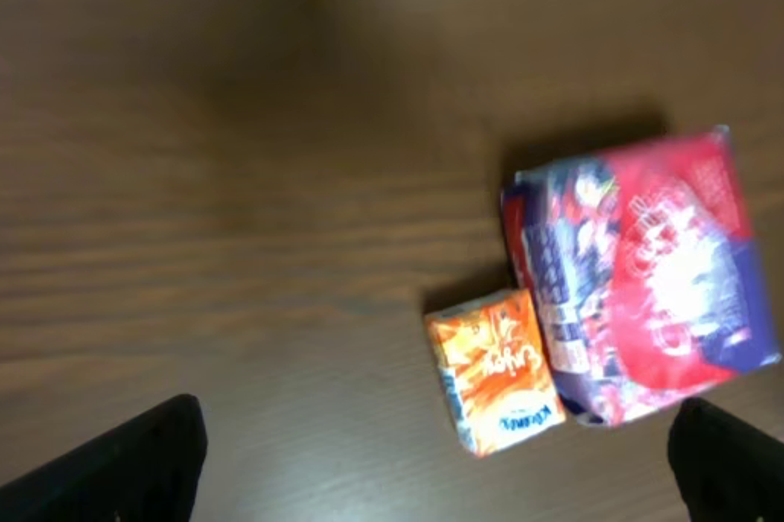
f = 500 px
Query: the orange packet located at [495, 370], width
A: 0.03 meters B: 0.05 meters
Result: B
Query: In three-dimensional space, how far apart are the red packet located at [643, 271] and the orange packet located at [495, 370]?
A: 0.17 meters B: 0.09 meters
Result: B
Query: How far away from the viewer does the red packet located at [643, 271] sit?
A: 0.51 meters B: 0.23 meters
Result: B
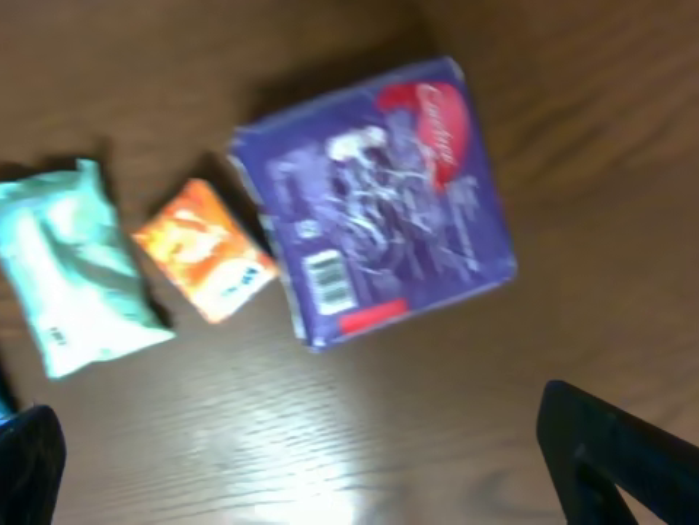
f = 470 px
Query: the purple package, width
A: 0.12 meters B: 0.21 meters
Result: A
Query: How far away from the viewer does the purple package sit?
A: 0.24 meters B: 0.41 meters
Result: A
